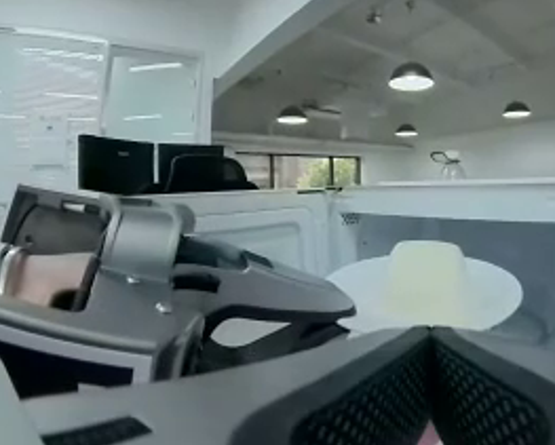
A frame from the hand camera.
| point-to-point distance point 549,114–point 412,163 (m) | 2.4 |
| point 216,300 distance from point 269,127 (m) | 5.1 |
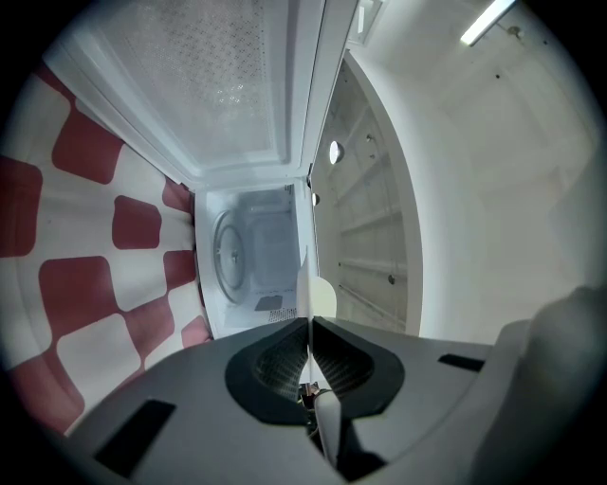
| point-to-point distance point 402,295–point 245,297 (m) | 3.1 |
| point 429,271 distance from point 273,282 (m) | 1.4 |
